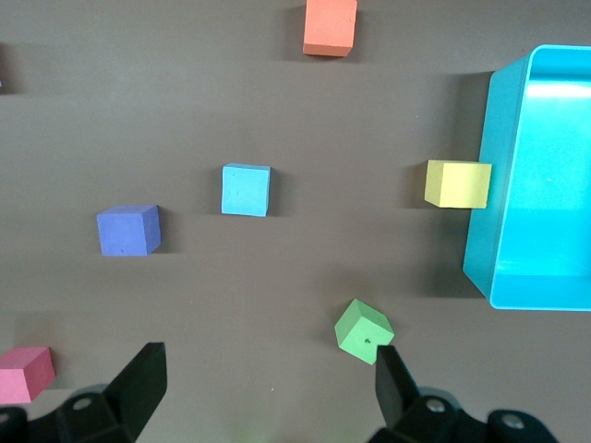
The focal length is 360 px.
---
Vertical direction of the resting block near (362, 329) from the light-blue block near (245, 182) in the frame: down
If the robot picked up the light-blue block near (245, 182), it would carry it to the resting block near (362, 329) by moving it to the right in the frame.
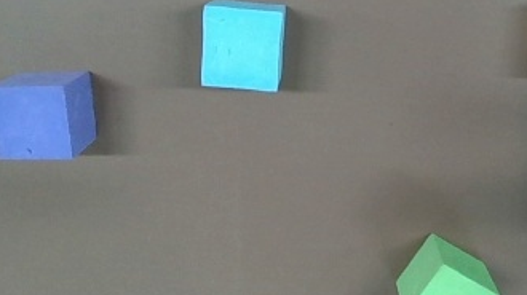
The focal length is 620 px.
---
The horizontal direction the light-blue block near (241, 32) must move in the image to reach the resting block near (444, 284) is right.
